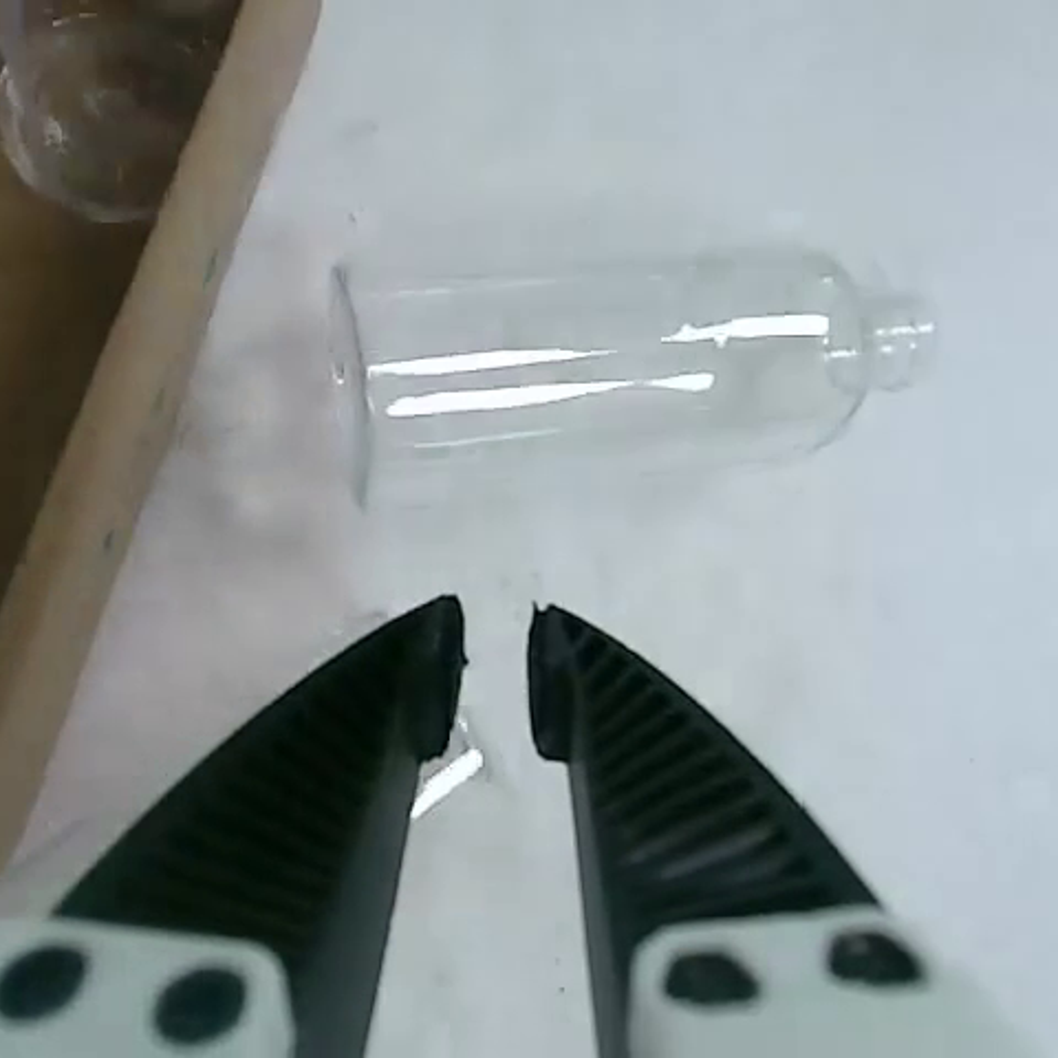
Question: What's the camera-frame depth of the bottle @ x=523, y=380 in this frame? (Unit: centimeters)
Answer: approximately 22 centimeters

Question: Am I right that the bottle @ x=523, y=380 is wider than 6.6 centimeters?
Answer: no

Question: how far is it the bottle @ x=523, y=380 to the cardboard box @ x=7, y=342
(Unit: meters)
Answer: approximately 0.10 meters

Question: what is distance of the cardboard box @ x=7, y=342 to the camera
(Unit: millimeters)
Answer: approximately 184 millimeters

